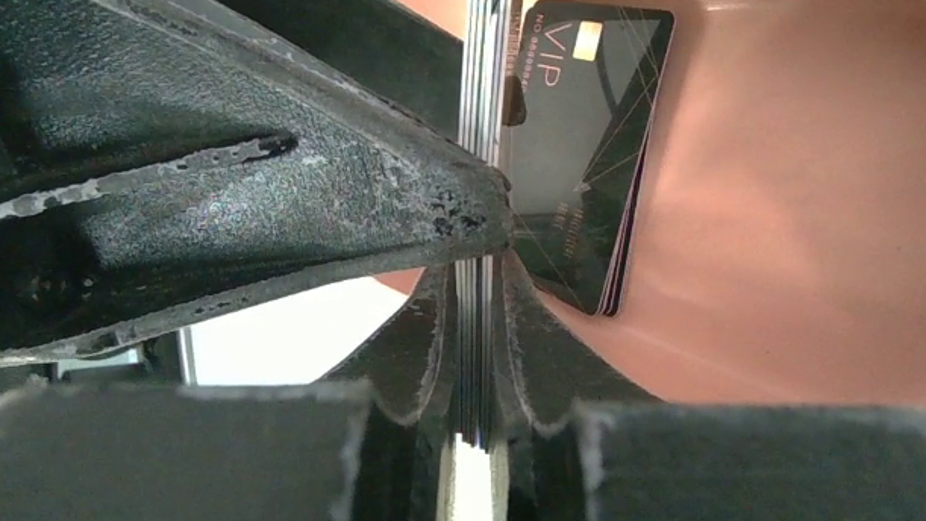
Laterally, the tray located at x=896, y=123 lies away from the gripper tips by 8.7 centimeters to the right.
The tray located at x=896, y=123 lies ahead of the gripper tips, along the gripper axis, by 1.3 centimeters.
